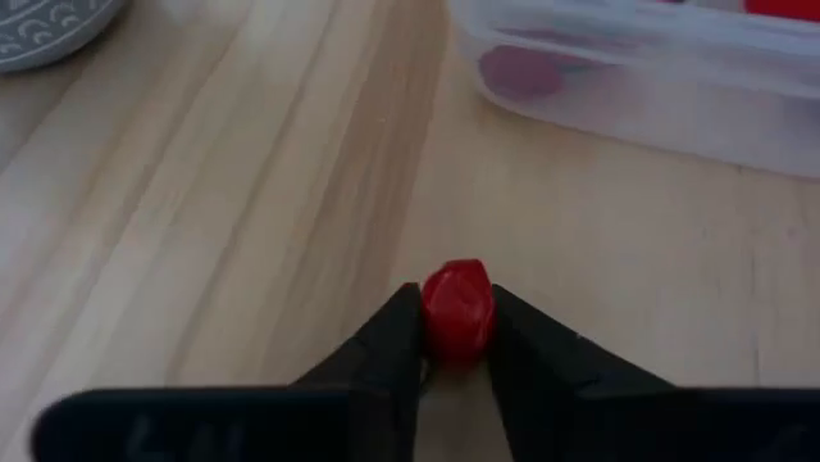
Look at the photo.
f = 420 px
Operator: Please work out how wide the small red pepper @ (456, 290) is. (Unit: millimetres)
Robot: About 15 millimetres
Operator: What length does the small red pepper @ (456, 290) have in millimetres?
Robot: About 25 millimetres
